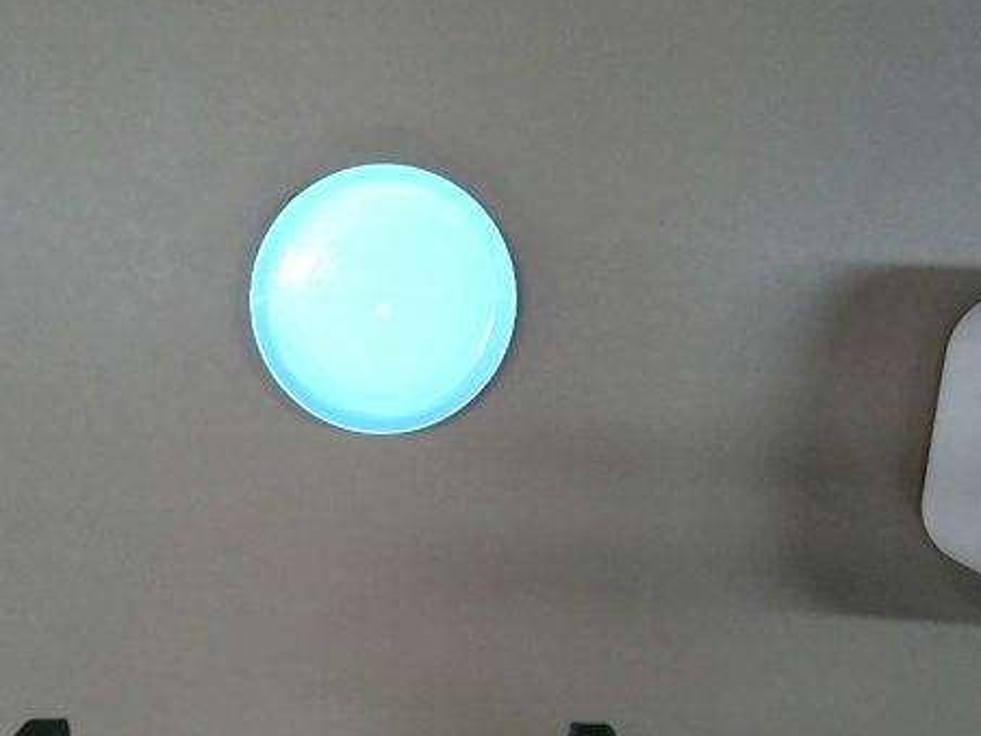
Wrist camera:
* **breadth of the light blue plate:** 7 in
* **lens-to-light blue plate distance:** 24 in
